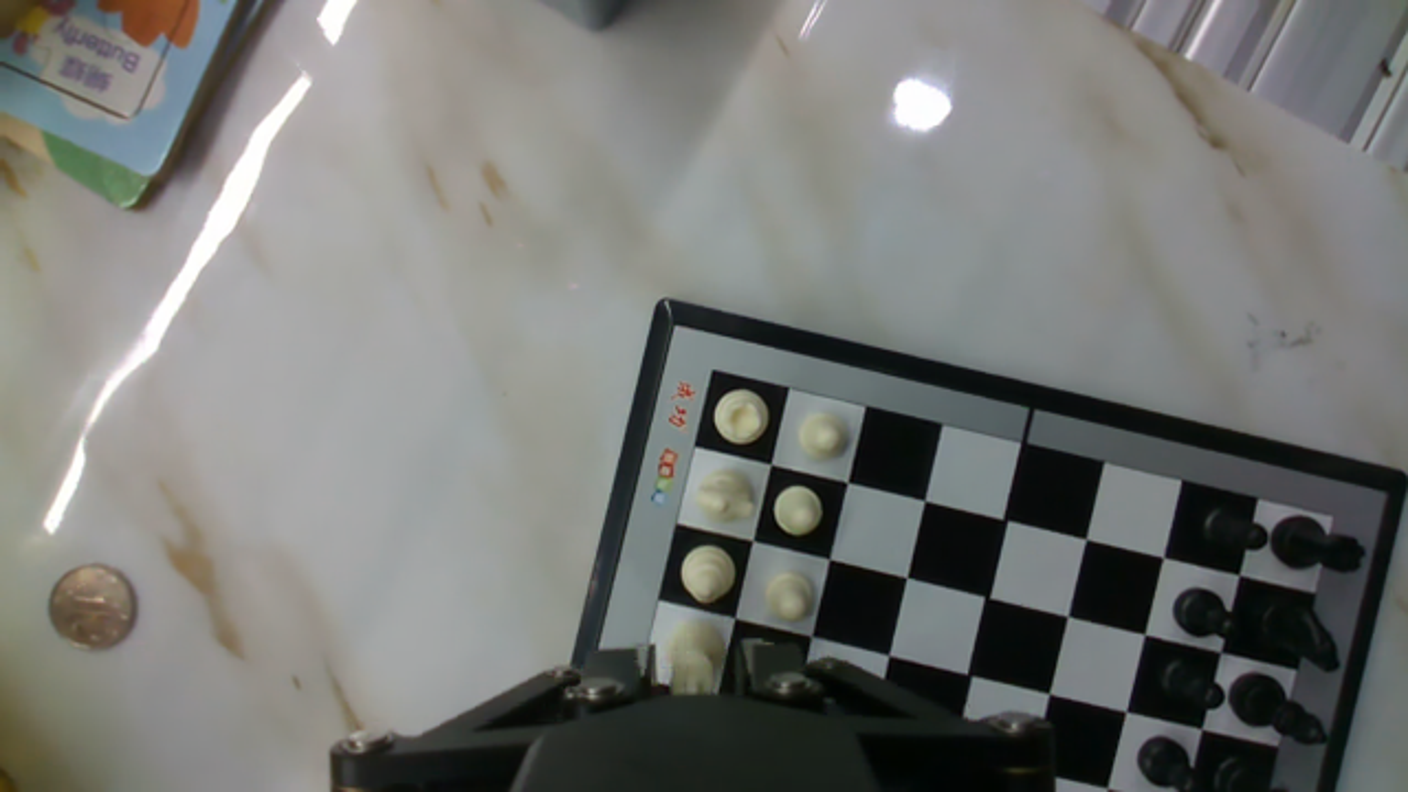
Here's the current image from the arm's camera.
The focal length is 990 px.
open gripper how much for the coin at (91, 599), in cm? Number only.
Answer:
2.6
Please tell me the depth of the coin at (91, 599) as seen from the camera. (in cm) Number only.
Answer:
29.4
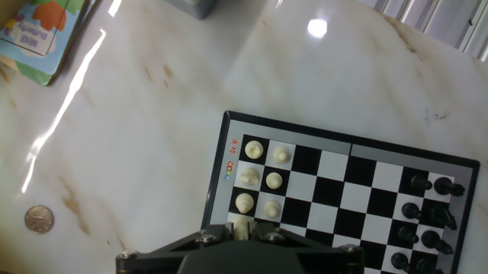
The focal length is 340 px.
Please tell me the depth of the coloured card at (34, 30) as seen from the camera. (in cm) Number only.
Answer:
28.8
